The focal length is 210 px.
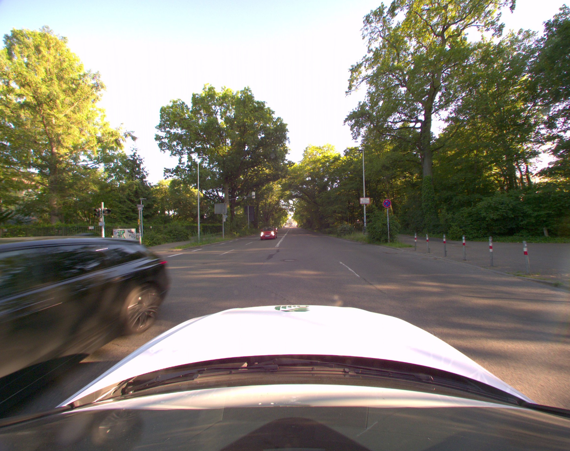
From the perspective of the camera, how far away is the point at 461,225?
1625 centimetres

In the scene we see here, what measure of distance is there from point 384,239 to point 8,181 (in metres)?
26.0

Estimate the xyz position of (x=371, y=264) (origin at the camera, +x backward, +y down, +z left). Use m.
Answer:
(-8.06, 1.49, -3.11)

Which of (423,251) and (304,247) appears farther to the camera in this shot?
(304,247)

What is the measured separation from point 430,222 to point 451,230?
148 inches

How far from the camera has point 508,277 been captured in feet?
19.6

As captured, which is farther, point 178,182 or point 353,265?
point 178,182

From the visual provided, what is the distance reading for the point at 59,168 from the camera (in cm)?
1842

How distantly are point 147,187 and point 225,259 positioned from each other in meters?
23.9

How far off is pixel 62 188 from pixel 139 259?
78.7ft

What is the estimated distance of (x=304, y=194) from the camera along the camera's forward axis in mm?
51012

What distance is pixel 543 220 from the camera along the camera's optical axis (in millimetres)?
13664

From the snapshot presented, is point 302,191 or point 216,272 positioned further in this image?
point 302,191

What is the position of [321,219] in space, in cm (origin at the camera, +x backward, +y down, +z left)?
(-4220, -99, -646)

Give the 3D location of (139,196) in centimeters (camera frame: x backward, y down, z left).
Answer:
(-2623, -329, 1833)

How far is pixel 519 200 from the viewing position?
16.1m

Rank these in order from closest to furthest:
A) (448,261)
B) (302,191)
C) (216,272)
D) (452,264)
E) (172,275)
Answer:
(172,275) < (216,272) < (452,264) < (448,261) < (302,191)

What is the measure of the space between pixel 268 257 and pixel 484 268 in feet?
26.1

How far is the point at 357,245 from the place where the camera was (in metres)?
15.5

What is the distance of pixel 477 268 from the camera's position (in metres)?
7.15

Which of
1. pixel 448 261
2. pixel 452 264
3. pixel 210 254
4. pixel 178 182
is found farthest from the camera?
pixel 178 182

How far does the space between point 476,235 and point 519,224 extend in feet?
7.99

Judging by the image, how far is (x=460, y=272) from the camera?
259 inches
